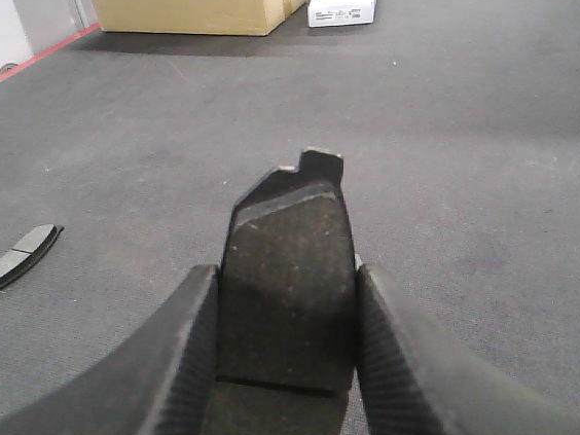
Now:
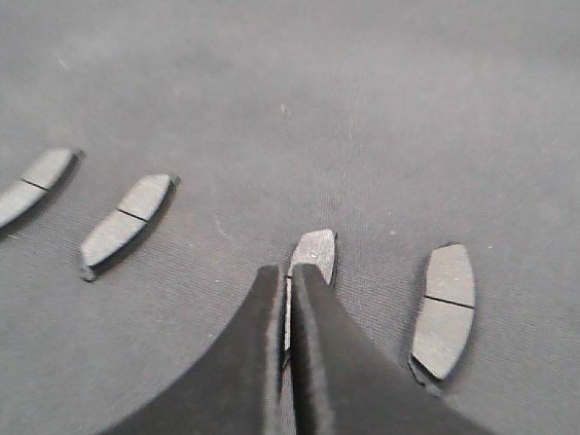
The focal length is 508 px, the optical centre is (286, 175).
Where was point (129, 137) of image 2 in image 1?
[100, 213]
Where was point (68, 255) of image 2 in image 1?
[48, 299]
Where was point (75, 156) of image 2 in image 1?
[55, 229]
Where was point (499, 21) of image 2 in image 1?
[388, 113]
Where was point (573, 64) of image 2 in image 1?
[441, 136]
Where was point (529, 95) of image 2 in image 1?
[409, 158]
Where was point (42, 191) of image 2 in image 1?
[28, 255]
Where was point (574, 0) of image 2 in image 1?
[442, 96]
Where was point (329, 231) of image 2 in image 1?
hidden
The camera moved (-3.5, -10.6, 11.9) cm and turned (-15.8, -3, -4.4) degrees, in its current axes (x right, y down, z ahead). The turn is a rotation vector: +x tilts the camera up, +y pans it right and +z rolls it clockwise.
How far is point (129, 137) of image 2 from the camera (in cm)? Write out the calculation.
Same point in image 1: (100, 213)
Lens distortion: small
With the camera's turn undone = (100, 213) rotated by (15.8, 3, 4.4) degrees = (129, 59)
Shift in y = 59 - 137 = -78 px
Pixels from centre = 59 - 175 = -116 px
Depth = (focal length · move down - pixels from centre · move ahead) / shift = (508 · (-10.6) - (-116) · 11.9) / (-78) = (-5384.8 - (-1380.4)) / (-78) = -4004.4 / (-78) = 51.3 cm
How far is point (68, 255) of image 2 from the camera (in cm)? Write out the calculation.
Same point in image 1: (48, 299)
Lens distortion: small
With the camera's turn undone = (48, 299) rotated by (15.8, 3, 4.4) degrees = (82, 139)
Shift in y = 139 - 255 = -116 px
Pixels from centre = 139 - 175 = -36 px
Depth = (focal length · move down - pixels from centre · move ahead) / shift = (508 · (-10.6) - (-36) · 11.9) / (-116) = (-5384.8 - (-428.4)) / (-116) = -4956.4 / (-116) = 42.7 cm
